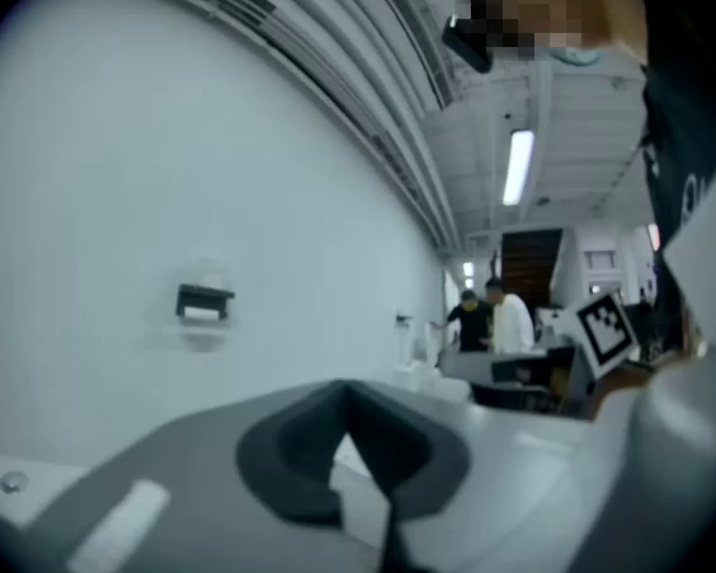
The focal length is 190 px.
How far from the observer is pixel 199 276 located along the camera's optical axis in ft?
1.73

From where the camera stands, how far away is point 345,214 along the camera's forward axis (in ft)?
4.12

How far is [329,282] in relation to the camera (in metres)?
1.08

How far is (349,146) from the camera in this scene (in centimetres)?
135.3

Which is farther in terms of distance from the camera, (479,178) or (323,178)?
(479,178)

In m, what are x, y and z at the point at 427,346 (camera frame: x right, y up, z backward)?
(1.008, -0.866, -2.651)

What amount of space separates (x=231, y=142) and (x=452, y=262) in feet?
17.61

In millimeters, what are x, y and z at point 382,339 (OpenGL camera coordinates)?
(212, -454, -1595)

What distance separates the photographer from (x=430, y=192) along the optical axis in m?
2.18

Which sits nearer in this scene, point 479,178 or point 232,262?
point 232,262

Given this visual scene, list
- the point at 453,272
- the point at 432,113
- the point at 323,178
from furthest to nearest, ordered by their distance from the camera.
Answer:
the point at 453,272
the point at 432,113
the point at 323,178

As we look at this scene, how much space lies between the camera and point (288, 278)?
845 millimetres

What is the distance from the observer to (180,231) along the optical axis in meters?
0.47

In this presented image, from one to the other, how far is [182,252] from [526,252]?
5.15m

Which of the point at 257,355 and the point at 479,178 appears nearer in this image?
the point at 257,355

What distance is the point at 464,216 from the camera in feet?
10.63

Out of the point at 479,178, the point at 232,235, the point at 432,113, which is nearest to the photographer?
the point at 232,235

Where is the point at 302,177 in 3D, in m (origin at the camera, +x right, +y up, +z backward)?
(-0.298, 0.600, -0.939)

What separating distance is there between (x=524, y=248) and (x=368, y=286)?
4.10m

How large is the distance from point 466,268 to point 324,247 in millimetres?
5471

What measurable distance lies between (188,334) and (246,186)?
2.023 ft

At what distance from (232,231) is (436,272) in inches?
144.24

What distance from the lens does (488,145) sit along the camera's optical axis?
1681 millimetres
